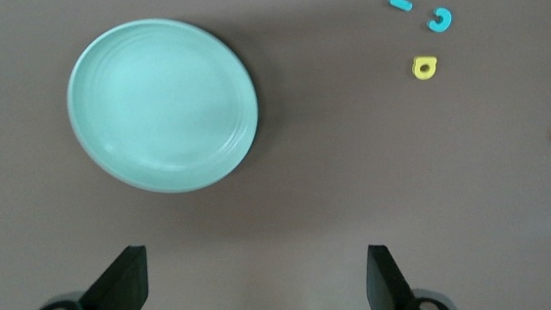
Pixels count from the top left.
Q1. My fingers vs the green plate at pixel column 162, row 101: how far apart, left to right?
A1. Left: 12.3 cm.

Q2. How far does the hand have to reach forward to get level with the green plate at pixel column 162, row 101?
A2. Around 26.3 cm.

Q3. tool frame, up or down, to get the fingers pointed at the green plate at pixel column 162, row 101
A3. Up.

